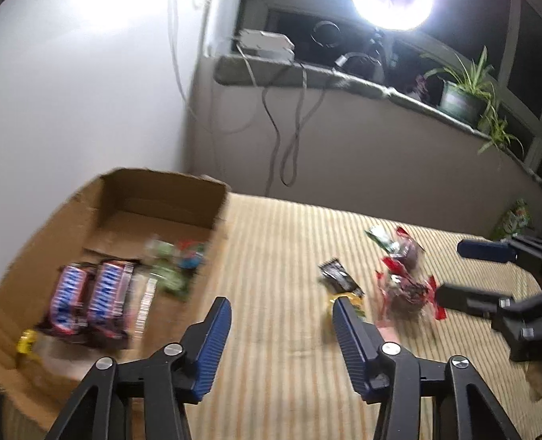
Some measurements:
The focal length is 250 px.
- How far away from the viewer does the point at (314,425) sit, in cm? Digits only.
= 12.9
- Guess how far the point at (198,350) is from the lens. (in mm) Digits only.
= 73
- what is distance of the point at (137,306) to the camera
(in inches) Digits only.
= 6.1
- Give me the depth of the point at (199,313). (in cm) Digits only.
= 19.5
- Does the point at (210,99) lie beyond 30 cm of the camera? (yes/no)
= yes
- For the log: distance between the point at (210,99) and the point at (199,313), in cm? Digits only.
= 53.3
